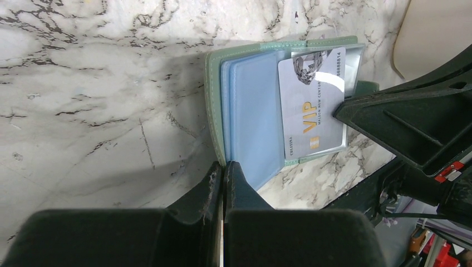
Q1. Turning the camera which way, left or right, would fail to move the glossy silver credit card @ [311, 106] toward the centre of the frame?
A1. Left.

Q2. Between saying the glossy silver credit card @ [311, 106] is on the photo's right and saying it is on the photo's left, which is accurate, the first or the second?
A2. The first.

